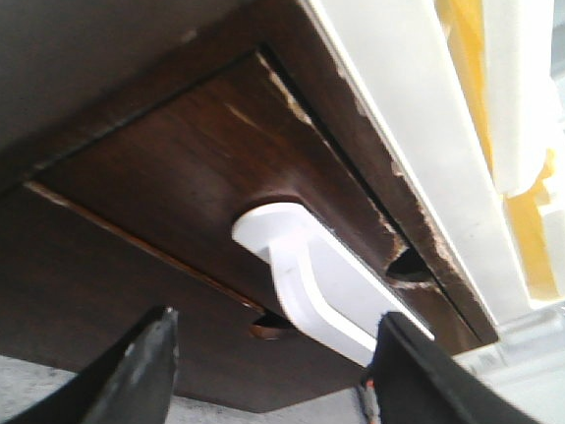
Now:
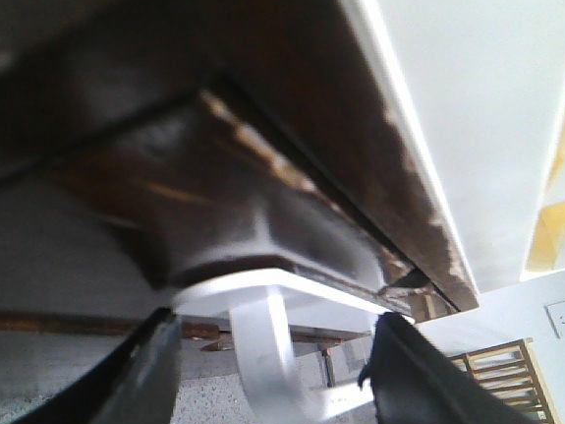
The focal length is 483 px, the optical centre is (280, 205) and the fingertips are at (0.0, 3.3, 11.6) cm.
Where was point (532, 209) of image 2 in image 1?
[487, 193]
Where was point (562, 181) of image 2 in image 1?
[501, 169]
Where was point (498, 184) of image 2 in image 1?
[447, 160]
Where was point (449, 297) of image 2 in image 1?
[456, 304]
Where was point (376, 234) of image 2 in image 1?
[360, 181]
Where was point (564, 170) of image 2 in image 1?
[496, 156]
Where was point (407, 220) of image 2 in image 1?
[374, 164]
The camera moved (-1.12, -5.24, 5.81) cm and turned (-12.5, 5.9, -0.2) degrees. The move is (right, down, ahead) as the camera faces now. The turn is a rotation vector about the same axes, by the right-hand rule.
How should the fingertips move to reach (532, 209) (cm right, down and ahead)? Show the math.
Same point in image 1: (487, 193)
Lens distortion: small
Without the rotation = (487, 193) rotated by (12.5, -5.9, 0.2) degrees = (436, 88)
Parallax in y = 88 - 209 = -121 px
Pixels from centre = 88 - 205 = -117 px
Depth = (focal length · move down - pixels from centre · move ahead) / parallax = (483 · (-5.24) - (-117) · 5.81) / (-121) = (-2530.92 - (-679.77)) / (-121) = -1851.15 / (-121) = 15.3 cm
Right of the camera = (x - centre x) · depth / focal length = (532 - 280) · 15.3 / 483 = 8.0 cm
Down from the camera = (y - centre y) · depth / focal length = (209 - 205) · 15.3 / 483 = 0.1 cm
From the fingertips = (right, down, depth) - fingertips = (8.0, 0.1, 15.3) - (0.0, 3.3, 11.6) = (8.0, -3.2, 3.7) cm
If I closed now, would that point be between the fingertips? no
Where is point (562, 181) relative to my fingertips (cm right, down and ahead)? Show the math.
Same point in image 1: (501, 169)
Lens distortion: small
Without the rotation = (501, 169) rotated by (12.5, -5.9, 0.2) degrees = (451, 64)
Parallax in y = 64 - 181 = -117 px
Pixels from centre = 64 - 205 = -141 px
Depth = (focal length · move down - pixels from centre · move ahead) / parallax = (483 · (-5.24) - (-141) · 5.81) / (-117) = (-2530.92 - (-819.21)) / (-117) = -1711.71 / (-117) = 14.6 cm
Right of the camera = (x - centre x) · depth / focal length = (562 - 280) · 14.6 / 483 = 8.5 cm
Down from the camera = (y - centre y) · depth / focal length = (181 - 205) · 14.6 / 483 = -0.7 cm
From the fingertips = (right, down, depth) - fingertips = (8.5, -0.7, 14.6) - (0.0, 3.3, 11.6) = (8.5, -4.0, 3.0) cm
If I closed now, would that point be between the fingertips? no
